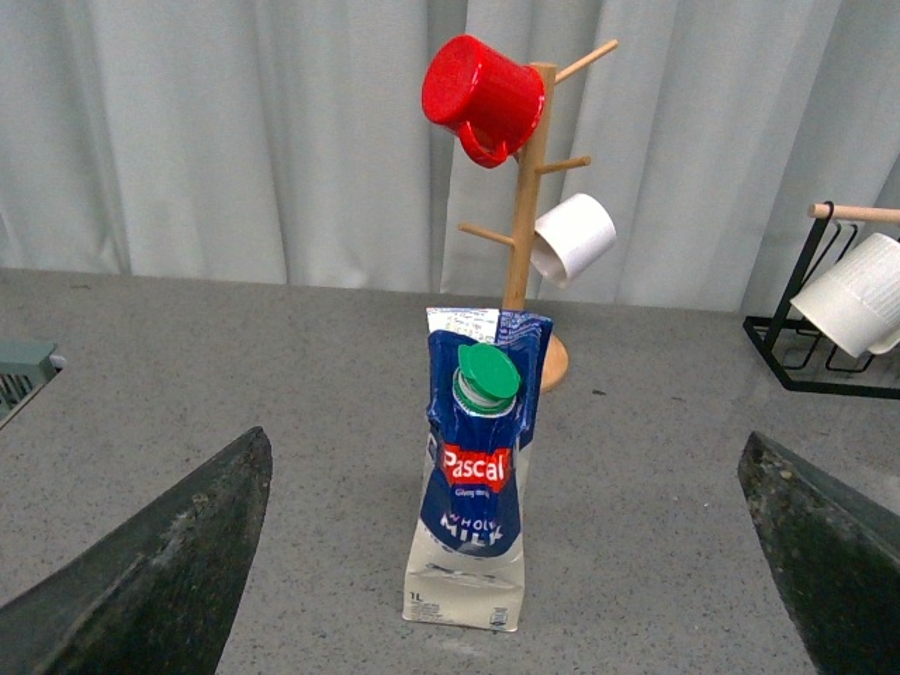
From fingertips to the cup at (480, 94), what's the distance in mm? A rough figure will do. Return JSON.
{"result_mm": 359}
